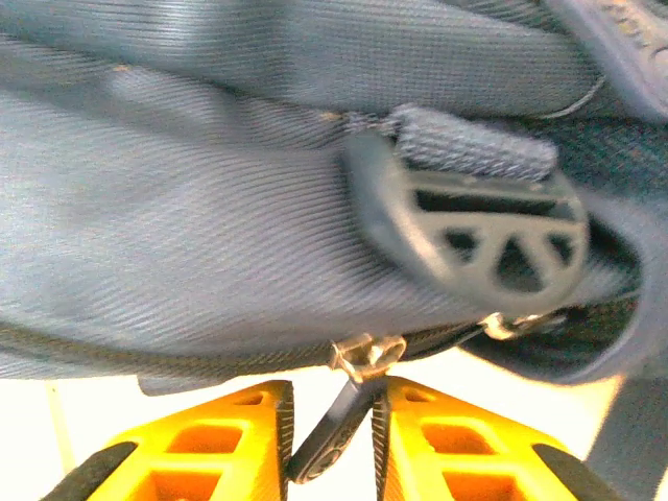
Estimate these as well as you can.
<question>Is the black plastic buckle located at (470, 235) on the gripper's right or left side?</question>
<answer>right</answer>
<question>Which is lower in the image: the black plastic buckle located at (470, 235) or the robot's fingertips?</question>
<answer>the robot's fingertips</answer>
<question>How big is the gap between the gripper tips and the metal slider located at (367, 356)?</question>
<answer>2.7 centimetres</answer>
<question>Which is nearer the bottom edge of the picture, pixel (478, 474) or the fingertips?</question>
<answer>pixel (478, 474)</answer>
